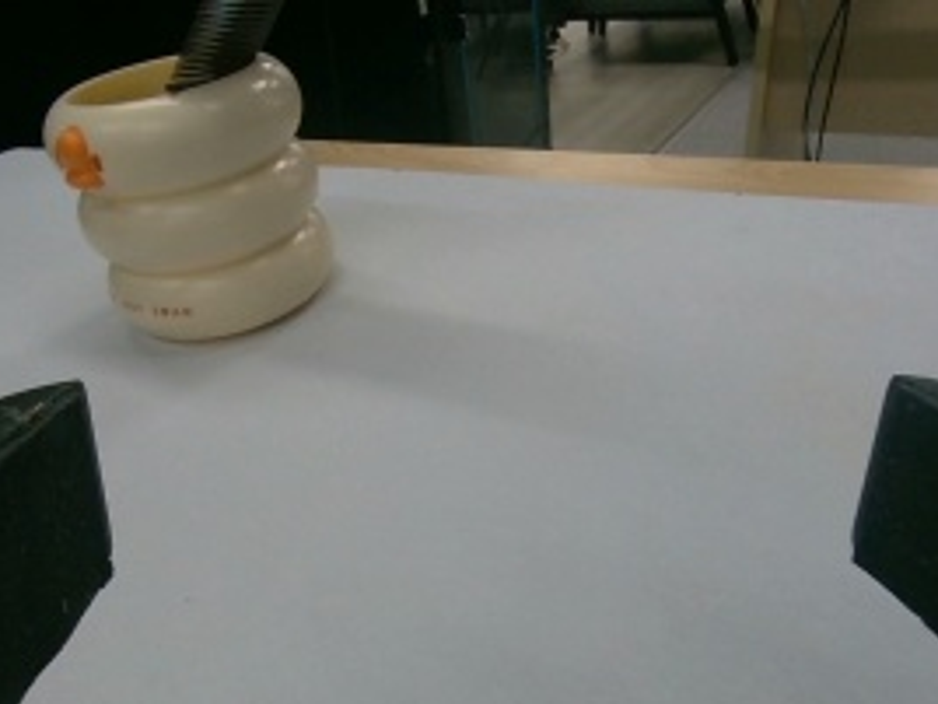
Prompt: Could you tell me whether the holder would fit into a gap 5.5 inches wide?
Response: yes

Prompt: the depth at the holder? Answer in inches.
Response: The depth is 11.5 inches.

